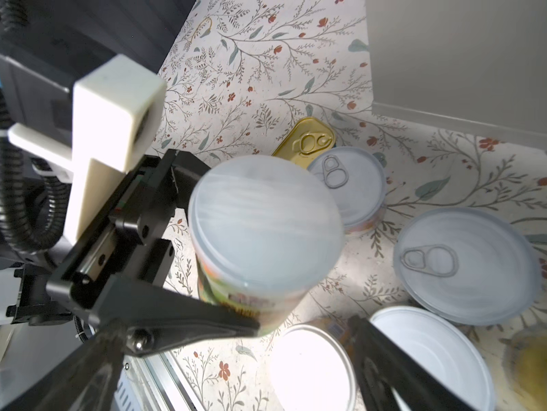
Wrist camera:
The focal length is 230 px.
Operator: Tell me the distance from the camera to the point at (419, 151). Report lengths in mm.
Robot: 268
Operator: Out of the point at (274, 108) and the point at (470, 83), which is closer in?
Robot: point at (470, 83)
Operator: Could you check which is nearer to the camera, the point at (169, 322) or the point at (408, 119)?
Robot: point at (169, 322)
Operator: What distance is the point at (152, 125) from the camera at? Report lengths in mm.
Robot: 86
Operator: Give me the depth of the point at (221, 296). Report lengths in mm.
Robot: 111
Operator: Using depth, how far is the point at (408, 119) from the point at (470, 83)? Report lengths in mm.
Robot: 75
